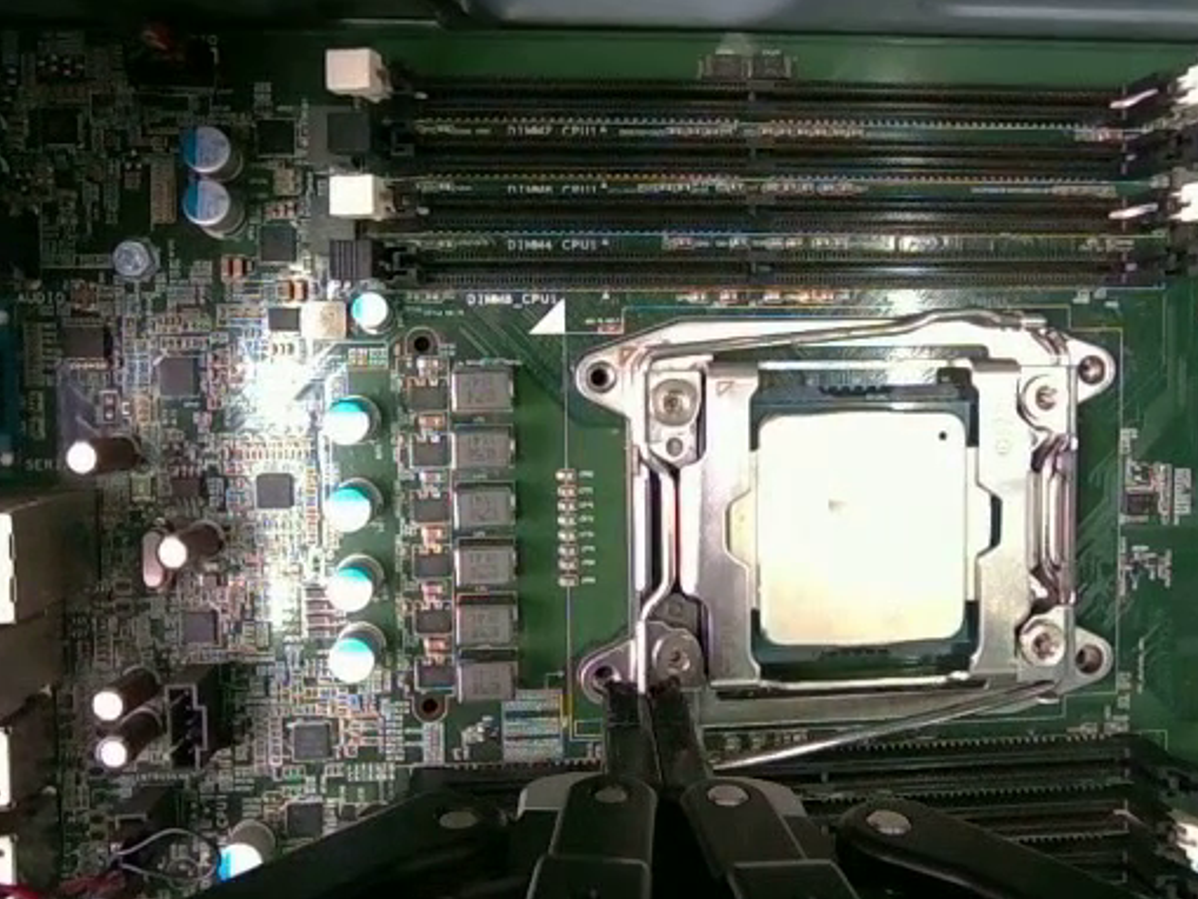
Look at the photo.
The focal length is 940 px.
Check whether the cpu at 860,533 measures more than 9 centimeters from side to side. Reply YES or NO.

NO

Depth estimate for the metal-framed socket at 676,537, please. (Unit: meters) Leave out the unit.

0.171

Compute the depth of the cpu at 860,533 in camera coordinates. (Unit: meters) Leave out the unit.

0.170

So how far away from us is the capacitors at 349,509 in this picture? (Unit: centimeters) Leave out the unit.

16.3

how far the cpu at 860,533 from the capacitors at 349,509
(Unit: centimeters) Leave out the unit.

9.2

